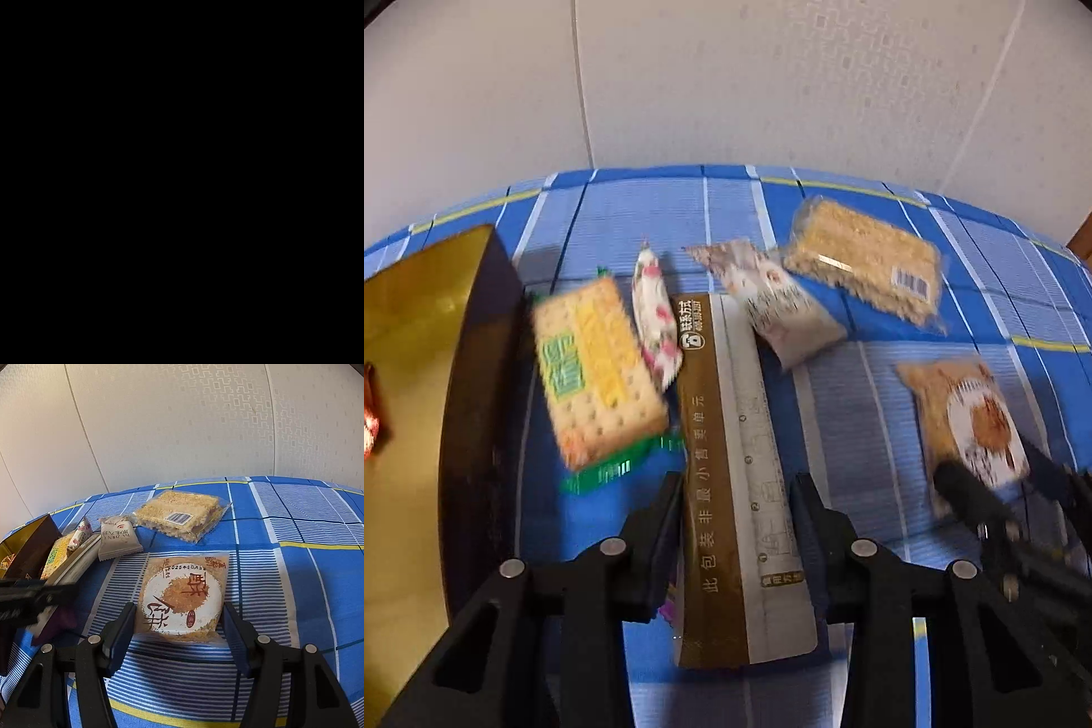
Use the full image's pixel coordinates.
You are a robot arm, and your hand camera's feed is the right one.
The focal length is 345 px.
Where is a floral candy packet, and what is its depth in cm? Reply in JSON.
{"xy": [655, 319], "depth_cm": 14.7}
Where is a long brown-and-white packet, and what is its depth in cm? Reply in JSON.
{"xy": [734, 448], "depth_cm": 11.4}
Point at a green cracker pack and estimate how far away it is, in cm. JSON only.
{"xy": [600, 365], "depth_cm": 14.0}
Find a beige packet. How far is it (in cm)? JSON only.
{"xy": [784, 303], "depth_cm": 17.1}
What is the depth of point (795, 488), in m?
0.107
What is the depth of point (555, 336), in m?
0.144
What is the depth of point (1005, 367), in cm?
18.4
